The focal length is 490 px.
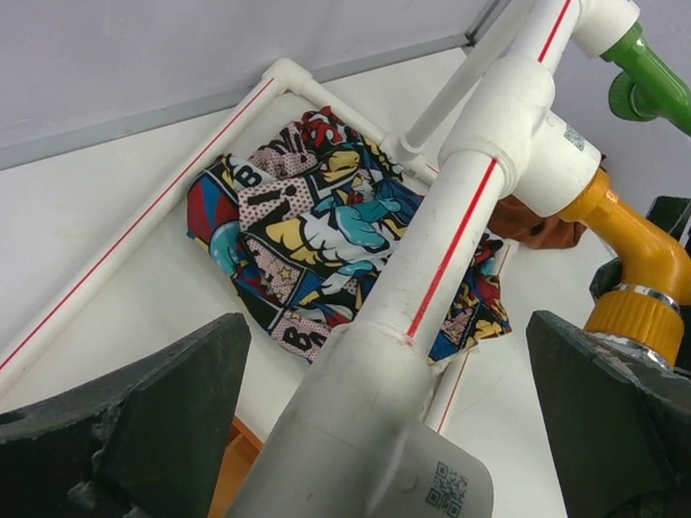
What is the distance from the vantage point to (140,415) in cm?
8.9

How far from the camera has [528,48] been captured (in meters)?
0.217

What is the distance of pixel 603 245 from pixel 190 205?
0.626 meters

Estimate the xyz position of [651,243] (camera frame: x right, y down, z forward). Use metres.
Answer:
(0.138, -0.007, 0.207)

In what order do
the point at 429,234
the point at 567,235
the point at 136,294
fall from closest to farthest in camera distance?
the point at 429,234
the point at 136,294
the point at 567,235

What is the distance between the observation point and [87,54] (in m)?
0.488

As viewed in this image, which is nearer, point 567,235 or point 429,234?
point 429,234

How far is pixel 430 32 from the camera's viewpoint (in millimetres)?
794

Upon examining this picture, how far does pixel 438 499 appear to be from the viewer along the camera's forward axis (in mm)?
134

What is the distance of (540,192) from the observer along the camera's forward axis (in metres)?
0.199

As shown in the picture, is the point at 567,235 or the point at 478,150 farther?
the point at 567,235

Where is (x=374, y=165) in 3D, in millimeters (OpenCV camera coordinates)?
(40, -122, 638)

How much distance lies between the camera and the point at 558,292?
687 millimetres

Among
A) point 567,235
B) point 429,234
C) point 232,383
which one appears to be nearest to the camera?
point 232,383

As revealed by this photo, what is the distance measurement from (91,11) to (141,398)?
18.63 inches

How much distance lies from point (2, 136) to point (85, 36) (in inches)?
5.51

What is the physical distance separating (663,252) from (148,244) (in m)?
0.470

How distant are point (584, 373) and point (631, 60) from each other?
0.867ft

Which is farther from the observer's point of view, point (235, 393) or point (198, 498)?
point (235, 393)

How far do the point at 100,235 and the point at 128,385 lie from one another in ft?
1.544

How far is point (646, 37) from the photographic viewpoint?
0.662 m

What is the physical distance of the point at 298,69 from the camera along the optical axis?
63.9 cm

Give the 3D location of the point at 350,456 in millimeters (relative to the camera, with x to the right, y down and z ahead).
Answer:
(1, 50, 123)
